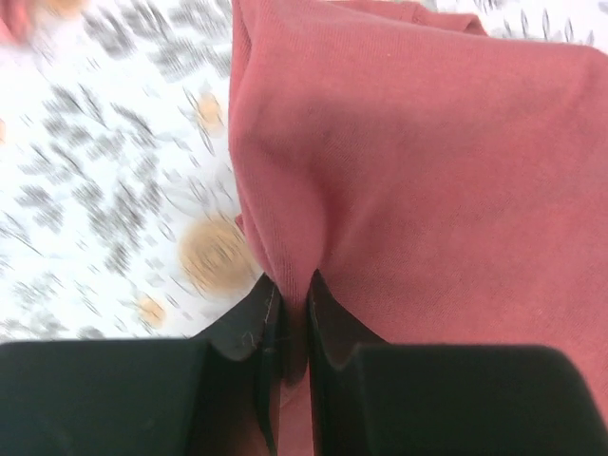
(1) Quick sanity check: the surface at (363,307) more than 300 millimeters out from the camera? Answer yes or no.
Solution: no
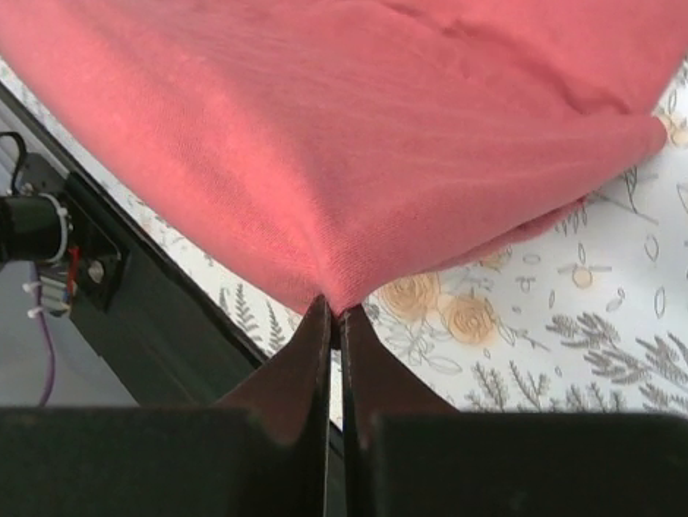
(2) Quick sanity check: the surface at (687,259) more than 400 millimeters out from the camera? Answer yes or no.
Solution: no
